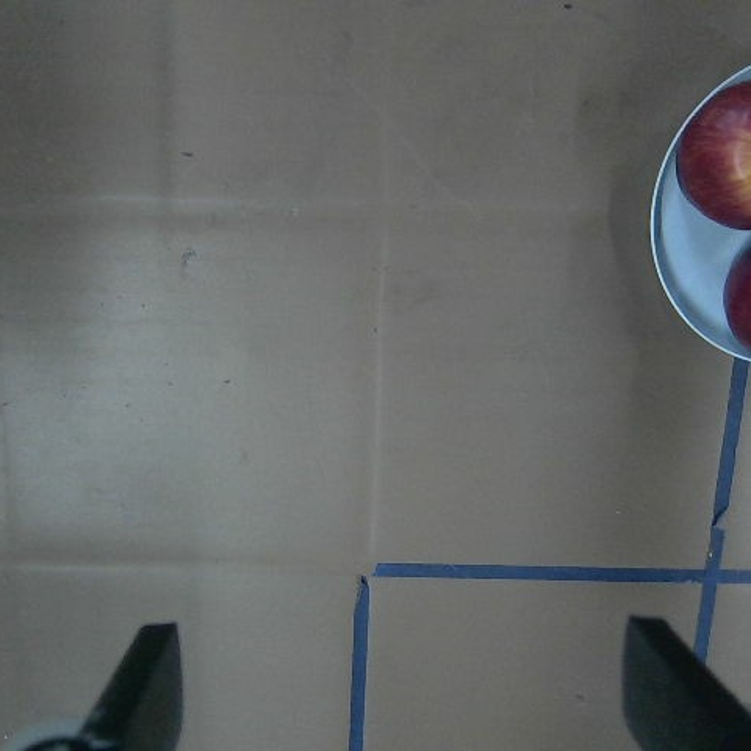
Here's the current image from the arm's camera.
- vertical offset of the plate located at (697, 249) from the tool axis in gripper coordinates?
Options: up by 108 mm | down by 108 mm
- up by 108 mm
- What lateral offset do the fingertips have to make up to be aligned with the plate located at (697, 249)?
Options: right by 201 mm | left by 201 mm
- right by 201 mm
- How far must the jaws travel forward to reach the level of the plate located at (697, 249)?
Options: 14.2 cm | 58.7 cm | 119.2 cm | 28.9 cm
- 28.9 cm
